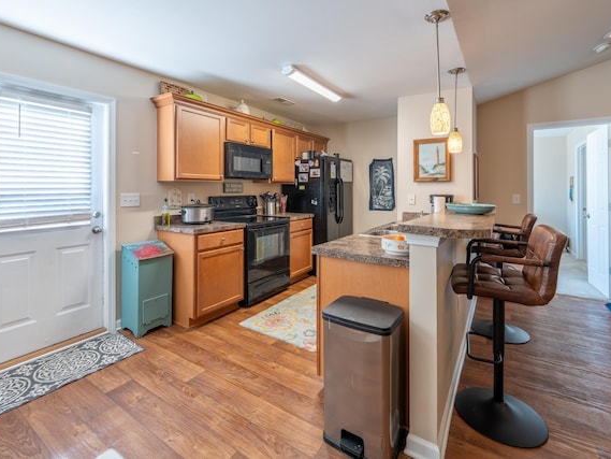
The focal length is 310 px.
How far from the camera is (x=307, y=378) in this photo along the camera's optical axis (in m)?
2.10

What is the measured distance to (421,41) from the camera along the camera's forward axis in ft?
7.86

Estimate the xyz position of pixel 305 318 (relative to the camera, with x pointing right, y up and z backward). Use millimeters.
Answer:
(4, -885, -3061)

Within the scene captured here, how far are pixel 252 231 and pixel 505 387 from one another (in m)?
2.54

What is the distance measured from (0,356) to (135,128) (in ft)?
6.76

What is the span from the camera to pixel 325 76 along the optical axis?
3.14m

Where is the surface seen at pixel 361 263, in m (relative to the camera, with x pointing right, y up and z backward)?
(0.32, -0.20, -1.76)

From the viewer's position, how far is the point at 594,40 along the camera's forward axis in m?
2.75

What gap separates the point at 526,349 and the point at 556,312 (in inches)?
45.0

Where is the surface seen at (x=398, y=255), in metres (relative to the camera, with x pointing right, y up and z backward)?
(0.51, -0.14, -1.66)

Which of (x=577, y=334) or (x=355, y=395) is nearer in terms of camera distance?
(x=355, y=395)

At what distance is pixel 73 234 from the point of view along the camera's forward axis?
263cm

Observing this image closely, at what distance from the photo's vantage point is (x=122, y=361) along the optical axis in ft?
7.70

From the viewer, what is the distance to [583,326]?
9.33ft

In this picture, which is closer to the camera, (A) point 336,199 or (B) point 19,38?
(B) point 19,38

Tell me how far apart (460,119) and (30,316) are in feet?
14.6

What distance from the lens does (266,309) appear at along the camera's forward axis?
11.0 feet

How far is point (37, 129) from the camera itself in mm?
2404

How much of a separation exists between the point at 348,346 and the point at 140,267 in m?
2.07

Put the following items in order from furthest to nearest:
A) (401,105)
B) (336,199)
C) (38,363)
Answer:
1. (336,199)
2. (401,105)
3. (38,363)

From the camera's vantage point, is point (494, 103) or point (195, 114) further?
point (494, 103)

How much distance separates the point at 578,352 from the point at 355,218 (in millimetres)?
3331

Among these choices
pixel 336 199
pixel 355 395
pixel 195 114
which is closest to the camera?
pixel 355 395
